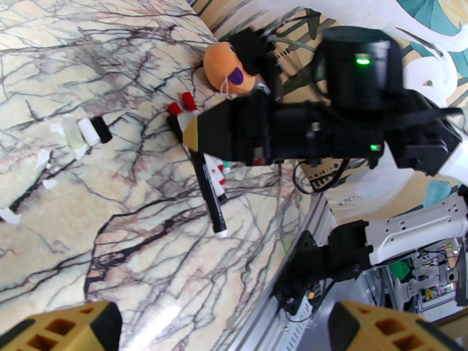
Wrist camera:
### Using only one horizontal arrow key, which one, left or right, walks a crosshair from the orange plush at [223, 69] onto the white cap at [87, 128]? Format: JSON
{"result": "left"}

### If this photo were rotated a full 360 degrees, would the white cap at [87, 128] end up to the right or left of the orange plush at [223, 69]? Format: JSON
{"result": "left"}

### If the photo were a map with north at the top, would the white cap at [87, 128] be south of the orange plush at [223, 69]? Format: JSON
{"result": "yes"}

